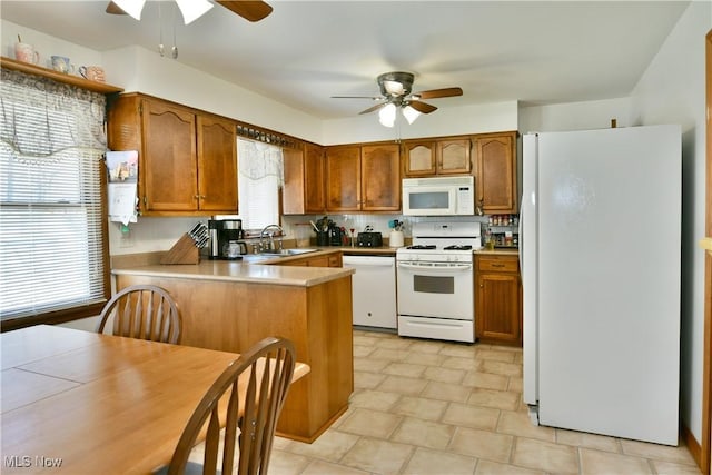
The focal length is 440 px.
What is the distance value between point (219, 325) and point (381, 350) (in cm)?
187

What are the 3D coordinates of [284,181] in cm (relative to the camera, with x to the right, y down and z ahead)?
(-78, -60, 481)

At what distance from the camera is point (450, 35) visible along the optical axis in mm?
2766

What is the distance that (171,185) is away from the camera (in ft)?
10.2

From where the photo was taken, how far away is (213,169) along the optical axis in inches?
136

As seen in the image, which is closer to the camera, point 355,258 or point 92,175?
point 92,175

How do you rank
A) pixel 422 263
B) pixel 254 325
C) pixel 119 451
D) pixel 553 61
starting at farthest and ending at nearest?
pixel 422 263
pixel 553 61
pixel 254 325
pixel 119 451

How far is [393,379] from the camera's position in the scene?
3.37 metres

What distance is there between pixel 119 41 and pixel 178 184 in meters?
0.96

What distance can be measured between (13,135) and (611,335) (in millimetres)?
3460

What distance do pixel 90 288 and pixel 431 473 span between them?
2.35m

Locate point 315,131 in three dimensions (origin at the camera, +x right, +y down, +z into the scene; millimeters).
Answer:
(-461, -1201, 5047)

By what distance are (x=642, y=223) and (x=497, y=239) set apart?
7.79ft

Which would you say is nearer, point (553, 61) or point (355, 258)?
point (553, 61)

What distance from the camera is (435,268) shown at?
14.2 ft

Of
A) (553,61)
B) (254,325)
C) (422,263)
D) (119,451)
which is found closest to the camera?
(119,451)

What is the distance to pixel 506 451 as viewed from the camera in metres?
2.34

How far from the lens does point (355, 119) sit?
199 inches

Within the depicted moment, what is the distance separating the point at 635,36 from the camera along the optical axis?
9.29 ft

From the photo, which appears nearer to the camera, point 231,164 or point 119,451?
point 119,451

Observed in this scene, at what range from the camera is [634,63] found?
11.0 ft

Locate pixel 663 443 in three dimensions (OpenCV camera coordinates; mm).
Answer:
(1642, 1099, 2371)

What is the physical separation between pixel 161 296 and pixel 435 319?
296cm
